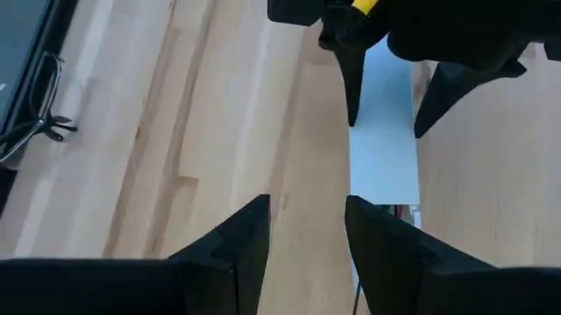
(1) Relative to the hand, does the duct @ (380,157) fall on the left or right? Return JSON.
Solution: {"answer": "right"}
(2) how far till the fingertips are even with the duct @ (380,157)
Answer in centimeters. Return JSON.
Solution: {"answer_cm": 12.7}
